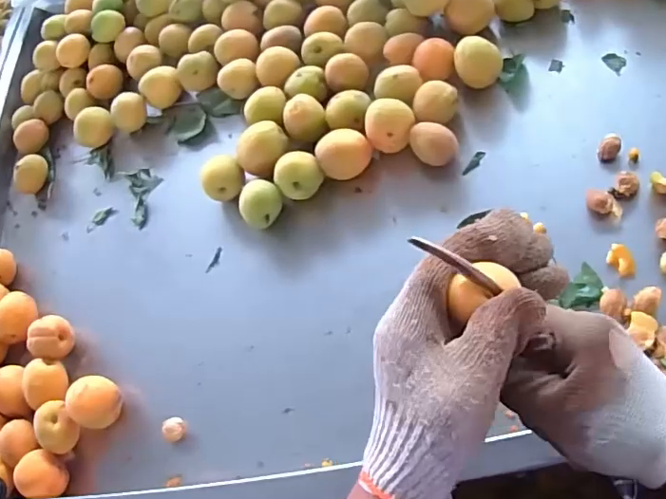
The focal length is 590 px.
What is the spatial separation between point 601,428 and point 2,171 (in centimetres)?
78.4

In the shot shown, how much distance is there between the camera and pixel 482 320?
0.842 feet

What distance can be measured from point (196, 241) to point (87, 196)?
7.41 inches

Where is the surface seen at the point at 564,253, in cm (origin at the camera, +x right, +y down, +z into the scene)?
(18.8, 0.1, 45.2)

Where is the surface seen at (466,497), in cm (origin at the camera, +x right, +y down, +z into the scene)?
(16.2, 30.1, 65.5)

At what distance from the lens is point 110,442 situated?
51.9 centimetres

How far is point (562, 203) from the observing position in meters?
0.473

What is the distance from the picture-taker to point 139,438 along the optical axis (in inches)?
20.05

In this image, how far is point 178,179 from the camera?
2.027 ft

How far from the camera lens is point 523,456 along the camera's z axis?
36.6 centimetres

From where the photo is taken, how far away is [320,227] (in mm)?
549

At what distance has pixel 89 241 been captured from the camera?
0.633 meters

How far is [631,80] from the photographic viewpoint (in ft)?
1.659

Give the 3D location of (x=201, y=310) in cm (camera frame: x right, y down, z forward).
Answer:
(-12.4, 5.6, 54.0)
